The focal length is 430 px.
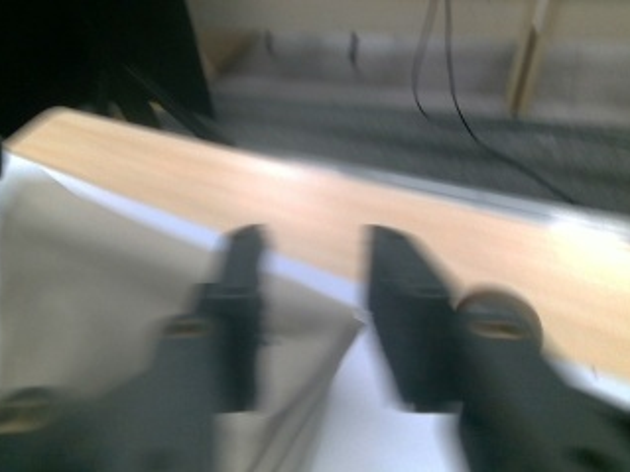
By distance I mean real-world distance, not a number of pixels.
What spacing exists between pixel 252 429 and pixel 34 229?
24.3 centimetres

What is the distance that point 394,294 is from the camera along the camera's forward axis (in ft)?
0.269

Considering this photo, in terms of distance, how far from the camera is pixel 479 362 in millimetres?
65

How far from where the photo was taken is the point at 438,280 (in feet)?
0.268

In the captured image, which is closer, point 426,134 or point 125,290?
point 125,290

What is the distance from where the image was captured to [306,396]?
0.735 feet

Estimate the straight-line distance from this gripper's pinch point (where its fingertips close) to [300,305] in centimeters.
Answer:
14.7

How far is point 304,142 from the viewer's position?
1442 mm

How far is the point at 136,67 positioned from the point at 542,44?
112.5cm

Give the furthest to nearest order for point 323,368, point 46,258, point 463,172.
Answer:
point 463,172, point 46,258, point 323,368

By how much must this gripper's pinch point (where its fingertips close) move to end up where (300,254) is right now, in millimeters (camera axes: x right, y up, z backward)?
(-10, -7, -204)

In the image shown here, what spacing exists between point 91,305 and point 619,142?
1.414m

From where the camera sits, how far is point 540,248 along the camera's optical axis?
0.965 ft

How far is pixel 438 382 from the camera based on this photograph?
7.6cm

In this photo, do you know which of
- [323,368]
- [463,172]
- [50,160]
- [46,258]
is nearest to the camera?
[323,368]

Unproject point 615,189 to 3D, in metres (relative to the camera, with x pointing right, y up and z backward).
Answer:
(0.759, 0.118, -1.152)

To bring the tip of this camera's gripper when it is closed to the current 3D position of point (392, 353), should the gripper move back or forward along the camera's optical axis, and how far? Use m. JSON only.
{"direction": "back", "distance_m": 0.031}

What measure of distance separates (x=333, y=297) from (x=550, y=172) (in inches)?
45.65

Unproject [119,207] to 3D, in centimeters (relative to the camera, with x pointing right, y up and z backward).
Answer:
(-16.2, 2.4, -34.0)

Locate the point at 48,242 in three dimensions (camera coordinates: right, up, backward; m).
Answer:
(-0.205, -0.005, -0.311)

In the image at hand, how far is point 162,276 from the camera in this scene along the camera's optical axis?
11.11 inches

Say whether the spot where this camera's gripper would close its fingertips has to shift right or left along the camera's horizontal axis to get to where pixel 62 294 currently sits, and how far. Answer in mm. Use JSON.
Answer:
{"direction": "left", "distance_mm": 175}

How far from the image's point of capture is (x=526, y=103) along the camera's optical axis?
1.340m

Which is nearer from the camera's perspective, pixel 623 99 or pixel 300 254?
pixel 300 254

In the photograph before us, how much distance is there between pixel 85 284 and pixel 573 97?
1.528 meters

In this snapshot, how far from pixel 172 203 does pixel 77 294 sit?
0.391ft
